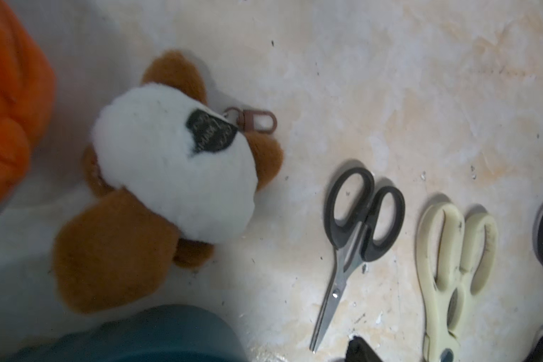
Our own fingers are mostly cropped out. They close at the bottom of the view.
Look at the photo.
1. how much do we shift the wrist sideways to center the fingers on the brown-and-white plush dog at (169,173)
4.2 centimetres left
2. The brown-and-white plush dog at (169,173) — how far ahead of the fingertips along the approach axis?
~2.6 centimetres
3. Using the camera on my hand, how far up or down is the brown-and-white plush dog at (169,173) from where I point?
6.0 centimetres up
